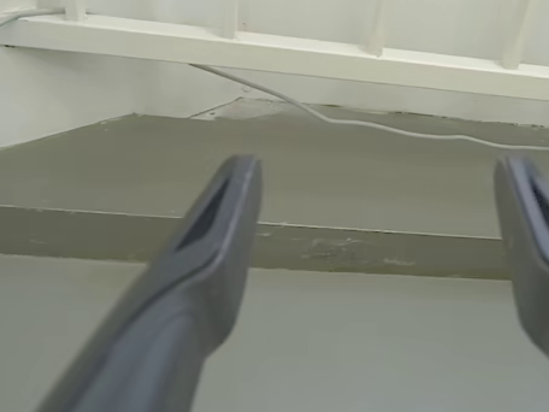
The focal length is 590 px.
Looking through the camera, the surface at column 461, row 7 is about 93.4 cm away.
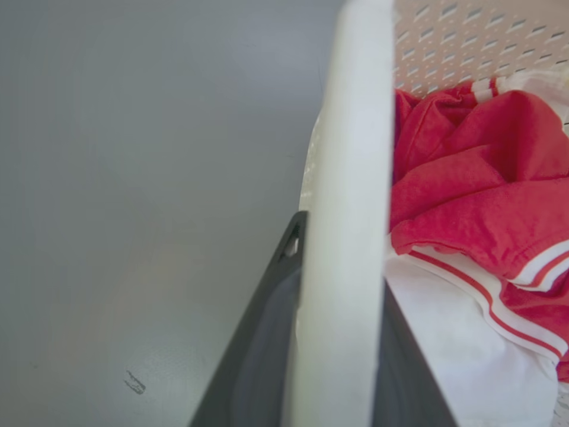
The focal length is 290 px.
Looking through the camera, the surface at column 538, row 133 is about 13.2 cm away.
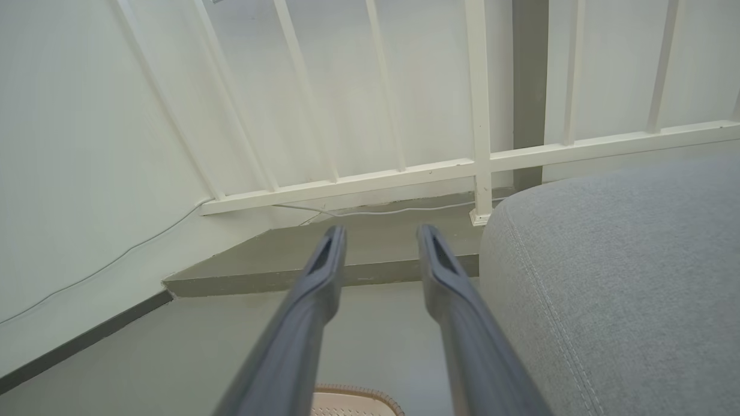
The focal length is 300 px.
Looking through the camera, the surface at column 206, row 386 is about 62.0 cm away.
